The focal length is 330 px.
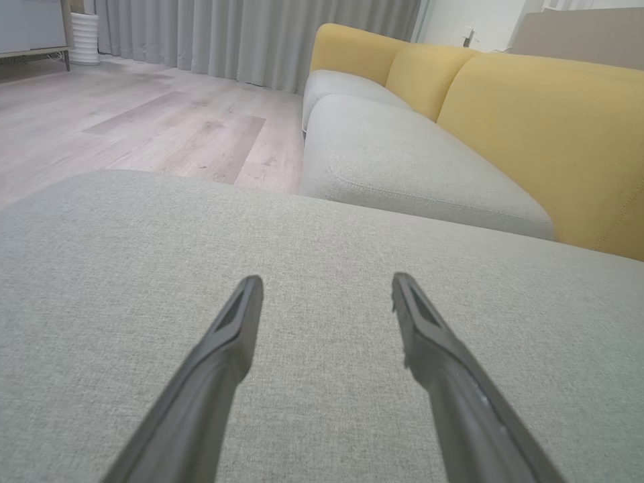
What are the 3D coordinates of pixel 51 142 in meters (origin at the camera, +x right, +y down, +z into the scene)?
(-1.086, -0.399, 1.304)

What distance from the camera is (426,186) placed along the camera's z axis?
68.7 cm

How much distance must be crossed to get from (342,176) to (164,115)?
166.8 cm

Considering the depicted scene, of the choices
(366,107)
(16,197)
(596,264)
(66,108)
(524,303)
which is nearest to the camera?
(524,303)

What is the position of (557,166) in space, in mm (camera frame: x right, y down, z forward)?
(590, -188, 808)

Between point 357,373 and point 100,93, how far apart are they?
248.3 cm

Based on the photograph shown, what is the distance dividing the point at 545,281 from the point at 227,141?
166.3 cm

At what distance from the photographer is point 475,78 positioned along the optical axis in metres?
1.32

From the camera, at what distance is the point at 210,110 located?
2212 millimetres

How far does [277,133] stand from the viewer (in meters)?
2.07

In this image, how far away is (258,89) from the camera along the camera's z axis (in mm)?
3262

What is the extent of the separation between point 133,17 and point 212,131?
7.645ft

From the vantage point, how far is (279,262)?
0.985 ft

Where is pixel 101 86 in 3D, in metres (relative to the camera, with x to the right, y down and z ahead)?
(-1.468, -1.033, 2.189)

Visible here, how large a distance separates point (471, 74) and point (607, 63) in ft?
1.50

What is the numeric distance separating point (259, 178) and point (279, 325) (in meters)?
1.25

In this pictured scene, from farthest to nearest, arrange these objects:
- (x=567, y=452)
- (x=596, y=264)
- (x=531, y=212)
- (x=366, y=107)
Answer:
1. (x=366, y=107)
2. (x=531, y=212)
3. (x=596, y=264)
4. (x=567, y=452)

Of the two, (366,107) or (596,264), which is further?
(366,107)

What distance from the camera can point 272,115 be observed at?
245.3cm

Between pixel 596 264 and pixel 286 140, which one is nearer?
pixel 596 264

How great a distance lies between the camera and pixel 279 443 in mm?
172

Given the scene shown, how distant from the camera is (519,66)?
1.09 m

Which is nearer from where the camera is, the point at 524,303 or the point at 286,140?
the point at 524,303
